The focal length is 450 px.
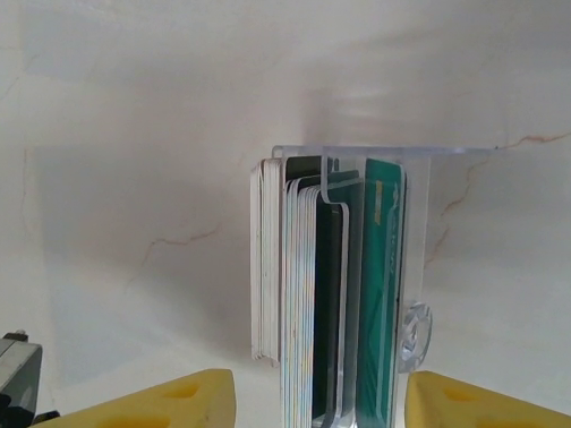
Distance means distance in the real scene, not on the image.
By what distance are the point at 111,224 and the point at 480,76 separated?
294 millimetres

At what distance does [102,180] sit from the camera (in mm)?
364

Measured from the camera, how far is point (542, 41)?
6.28 inches

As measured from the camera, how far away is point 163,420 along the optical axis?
0.230 feet

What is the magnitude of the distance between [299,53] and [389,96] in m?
0.056

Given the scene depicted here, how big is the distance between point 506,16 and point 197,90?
0.589 ft

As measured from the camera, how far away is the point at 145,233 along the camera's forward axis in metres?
0.335

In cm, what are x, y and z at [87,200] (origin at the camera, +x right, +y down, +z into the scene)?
(-16.5, -1.1, 38.4)

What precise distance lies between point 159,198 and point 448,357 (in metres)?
0.217

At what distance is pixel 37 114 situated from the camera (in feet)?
1.389

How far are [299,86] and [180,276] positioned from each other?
15.9 centimetres

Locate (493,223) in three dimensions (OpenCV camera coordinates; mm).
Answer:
(85, 4, 177)

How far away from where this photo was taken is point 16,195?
0.476 meters

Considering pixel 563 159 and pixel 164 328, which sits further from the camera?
pixel 164 328

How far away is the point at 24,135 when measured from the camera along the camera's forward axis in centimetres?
44.6

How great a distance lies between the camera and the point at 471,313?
186 millimetres

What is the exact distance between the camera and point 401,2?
19.2 centimetres

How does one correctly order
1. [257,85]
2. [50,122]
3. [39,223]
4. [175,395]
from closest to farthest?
1. [175,395]
2. [257,85]
3. [50,122]
4. [39,223]

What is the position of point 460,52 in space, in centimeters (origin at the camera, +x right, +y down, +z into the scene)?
(7.1, -6.6, 17.9)

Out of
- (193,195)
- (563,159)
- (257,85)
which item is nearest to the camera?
(563,159)

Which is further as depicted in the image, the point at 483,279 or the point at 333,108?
the point at 333,108

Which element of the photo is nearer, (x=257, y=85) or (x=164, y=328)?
(x=257, y=85)

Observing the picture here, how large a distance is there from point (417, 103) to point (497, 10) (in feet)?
0.150
